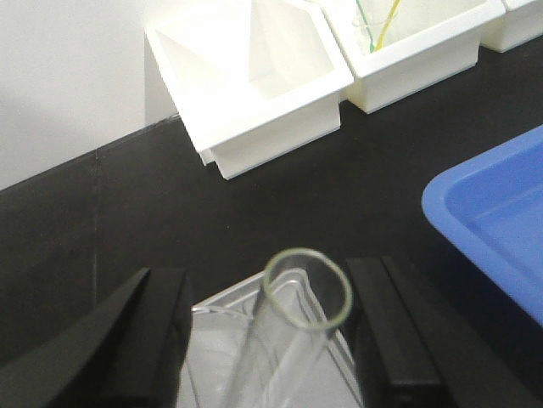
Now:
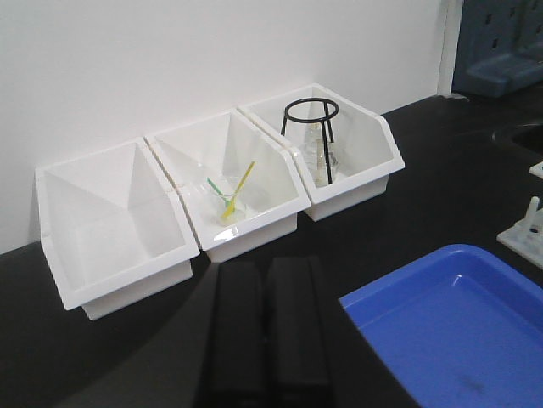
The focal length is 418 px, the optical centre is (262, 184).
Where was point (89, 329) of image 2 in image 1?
[224, 188]
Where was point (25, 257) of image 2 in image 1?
[145, 137]
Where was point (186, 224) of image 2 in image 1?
[333, 44]
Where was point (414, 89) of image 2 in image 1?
out of view
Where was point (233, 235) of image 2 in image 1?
[397, 56]
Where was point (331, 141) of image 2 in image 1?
out of view
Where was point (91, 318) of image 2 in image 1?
[225, 177]
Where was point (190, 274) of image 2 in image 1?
[338, 124]
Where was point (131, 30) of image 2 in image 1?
out of view
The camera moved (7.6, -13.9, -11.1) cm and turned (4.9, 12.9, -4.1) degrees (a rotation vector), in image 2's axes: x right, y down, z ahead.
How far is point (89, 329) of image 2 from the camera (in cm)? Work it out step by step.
In image 1: (224, 188)
Lens distortion: small
Corrected for the turn = (224, 188) rotated by (-4.9, -12.9, 4.1) degrees = (124, 219)
Parallax in y = 219 − 329 = -110 px
Pixels from centre = 219 − 184 = 35 px
Depth = (focal length × move down − pixels from centre × move ahead) / parallax = (418 × (-13.9) − 35 × (-11.1)) / (-110) = (-5810.2 − (-388.5)) / (-110) = -5421.7 / (-110) = 49.3 cm
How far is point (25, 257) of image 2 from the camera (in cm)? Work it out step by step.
In image 1: (145, 137)
Lens distortion: small
Corrected for the turn = (145, 137) rotated by (-4.9, -12.9, 4.1) degrees = (39, 158)
Parallax in y = 158 − 257 = -99 px
Pixels from centre = 158 − 184 = -26 px
Depth = (focal length × move down − pixels from centre × move ahead) / parallax = (418 × (-13.9) − (-26) × (-11.1)) / (-99) = (-5810.2 − 288.6) / (-99) = -6098.8 / (-99) = 61.6 cm
